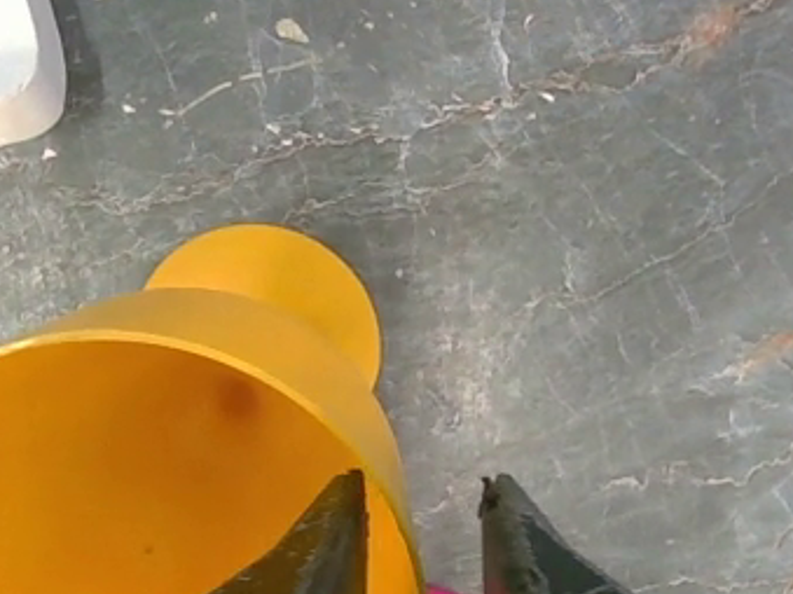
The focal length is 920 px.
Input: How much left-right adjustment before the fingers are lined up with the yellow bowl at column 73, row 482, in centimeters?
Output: Around 6.7 centimeters to the left.
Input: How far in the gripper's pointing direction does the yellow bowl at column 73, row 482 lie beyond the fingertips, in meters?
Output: 0.016 meters or so.
